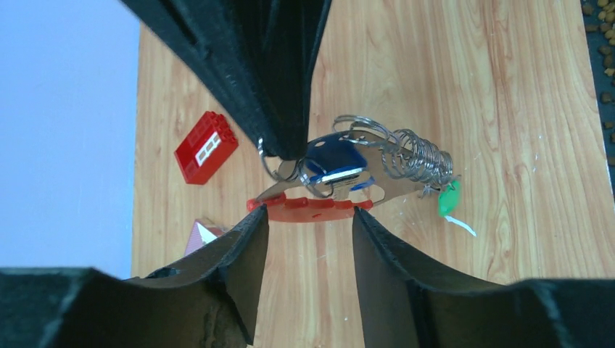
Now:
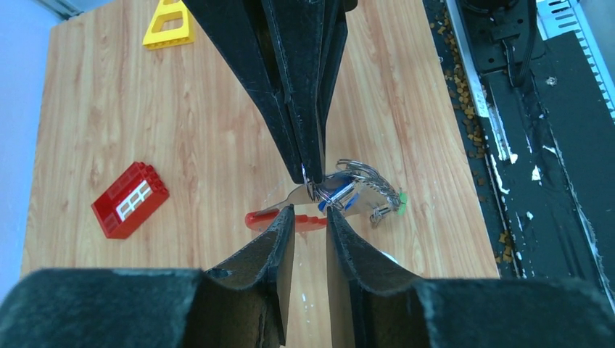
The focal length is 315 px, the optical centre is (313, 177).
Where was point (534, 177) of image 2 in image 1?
out of view
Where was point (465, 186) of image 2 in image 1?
[587, 144]
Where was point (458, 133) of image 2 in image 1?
[589, 68]
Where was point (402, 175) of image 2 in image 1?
[493, 127]
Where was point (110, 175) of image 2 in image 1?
[190, 124]
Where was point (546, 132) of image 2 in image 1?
out of view
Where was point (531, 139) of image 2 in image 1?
out of view
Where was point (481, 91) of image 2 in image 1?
out of view
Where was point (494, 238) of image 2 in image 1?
out of view
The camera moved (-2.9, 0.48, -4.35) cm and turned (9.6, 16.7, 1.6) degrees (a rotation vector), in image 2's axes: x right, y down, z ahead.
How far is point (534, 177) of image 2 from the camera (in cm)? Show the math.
Same point in image 1: out of view, so can't triangulate
Estimated depth ≈ 32.6 cm
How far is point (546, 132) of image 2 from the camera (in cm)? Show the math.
Same point in image 1: out of view, so can't triangulate
Estimated depth ≈ 33.0 cm
